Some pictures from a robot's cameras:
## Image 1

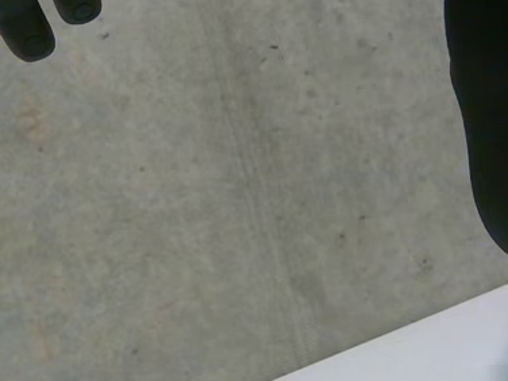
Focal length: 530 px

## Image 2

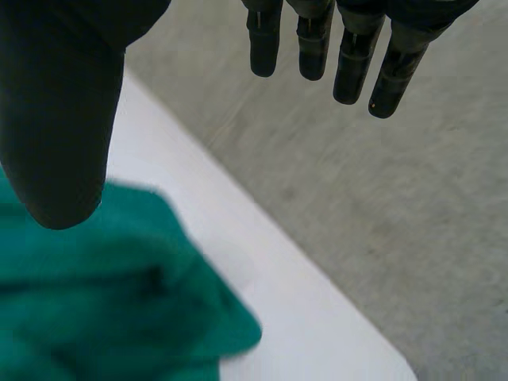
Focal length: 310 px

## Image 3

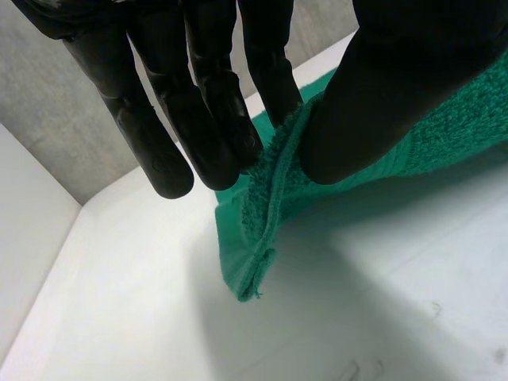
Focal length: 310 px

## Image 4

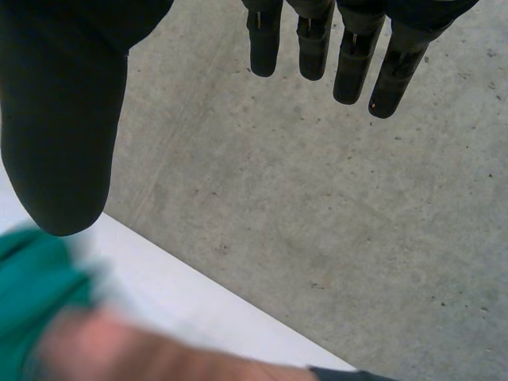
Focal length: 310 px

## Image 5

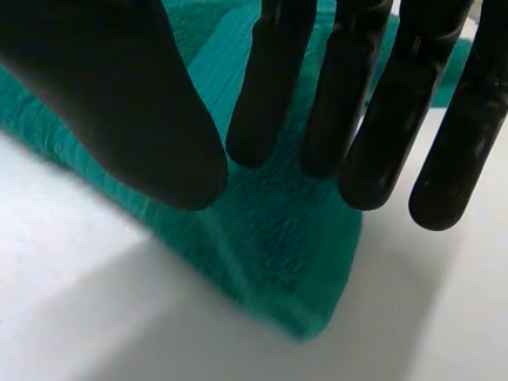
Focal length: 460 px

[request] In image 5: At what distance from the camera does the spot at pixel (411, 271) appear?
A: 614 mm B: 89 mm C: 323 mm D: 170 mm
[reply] D
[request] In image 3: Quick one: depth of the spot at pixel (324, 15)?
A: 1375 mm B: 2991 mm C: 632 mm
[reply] C
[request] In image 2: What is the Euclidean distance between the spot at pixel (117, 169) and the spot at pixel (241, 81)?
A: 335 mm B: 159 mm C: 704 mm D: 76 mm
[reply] A
